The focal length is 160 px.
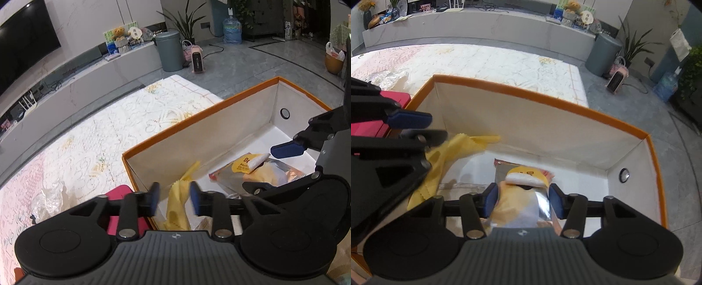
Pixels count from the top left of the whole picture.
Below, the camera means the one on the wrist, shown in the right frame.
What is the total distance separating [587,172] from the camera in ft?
0.814

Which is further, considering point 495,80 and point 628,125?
point 495,80

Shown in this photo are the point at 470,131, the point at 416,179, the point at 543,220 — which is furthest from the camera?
the point at 470,131

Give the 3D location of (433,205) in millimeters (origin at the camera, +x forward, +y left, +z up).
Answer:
(74, 47, -30)

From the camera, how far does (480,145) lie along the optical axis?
236 millimetres

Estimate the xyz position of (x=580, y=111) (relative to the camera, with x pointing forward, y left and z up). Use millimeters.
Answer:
(170, -61, 40)

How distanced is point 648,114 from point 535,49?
4.011 feet

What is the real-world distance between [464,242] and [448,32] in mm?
1866

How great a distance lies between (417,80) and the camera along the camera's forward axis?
1.007 feet

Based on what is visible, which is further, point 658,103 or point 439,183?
point 658,103

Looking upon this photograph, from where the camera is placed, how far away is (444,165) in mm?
214

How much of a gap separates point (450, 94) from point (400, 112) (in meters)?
0.086

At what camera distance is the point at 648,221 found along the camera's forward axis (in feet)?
0.173

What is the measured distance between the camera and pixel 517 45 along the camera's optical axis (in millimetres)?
1342

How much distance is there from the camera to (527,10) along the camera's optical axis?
49.40 inches

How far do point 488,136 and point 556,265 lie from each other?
8.09 inches

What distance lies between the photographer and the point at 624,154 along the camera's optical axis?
8.41 inches
